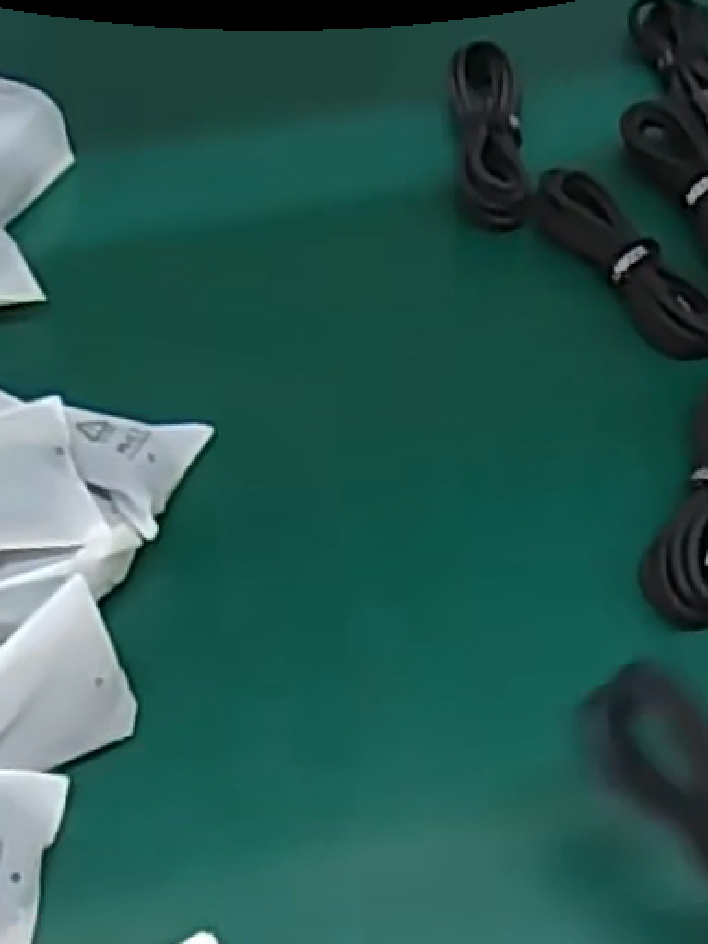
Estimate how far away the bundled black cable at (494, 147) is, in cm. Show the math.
Endpoints: (479, 40), (499, 230)
Real span ≈ 8.8 cm
Apparent span = sqrt((499 - 479)^2 + (230 - 40)^2) = 191 px
Focal length ≈ 1240 px
Distance from the camera = focal length * real span / apparent span = 1240 * 8.8 / 191 = 57.1 cm
